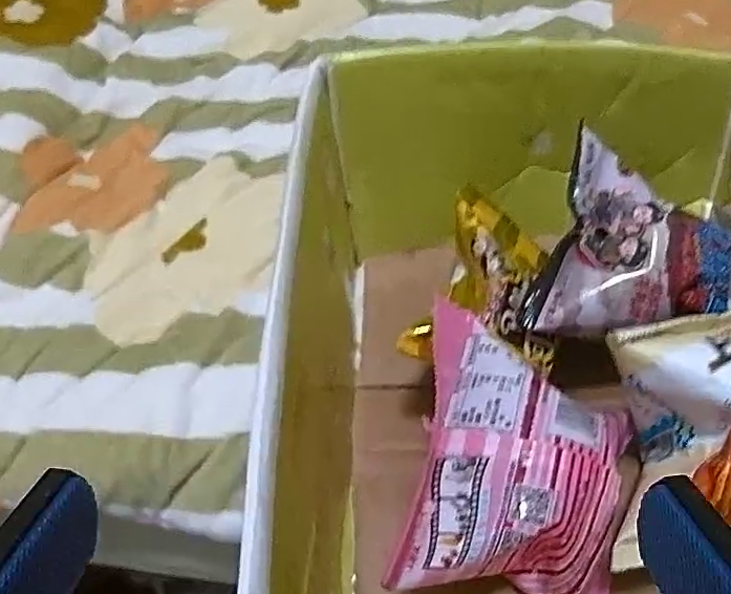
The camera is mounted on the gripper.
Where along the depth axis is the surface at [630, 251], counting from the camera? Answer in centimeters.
Roughly 28.7 centimeters.
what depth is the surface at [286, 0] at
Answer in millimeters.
1016 millimeters or so.
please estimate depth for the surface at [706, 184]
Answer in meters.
Depth: 0.365 meters.
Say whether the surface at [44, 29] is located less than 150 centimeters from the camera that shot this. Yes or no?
yes
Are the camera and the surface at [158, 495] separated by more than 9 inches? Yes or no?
yes
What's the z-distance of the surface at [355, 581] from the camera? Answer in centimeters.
Approximately 27.8 centimeters.
